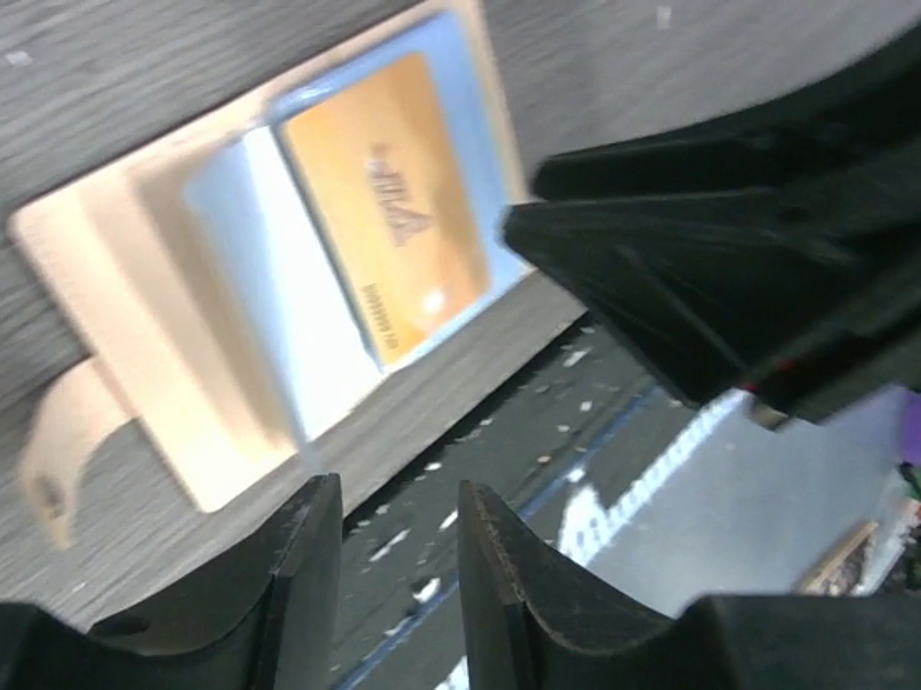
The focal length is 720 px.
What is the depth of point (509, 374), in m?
0.303
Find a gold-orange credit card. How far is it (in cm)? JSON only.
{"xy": [366, 140], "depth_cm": 21.5}
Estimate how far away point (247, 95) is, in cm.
19.5
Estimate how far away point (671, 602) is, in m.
0.464
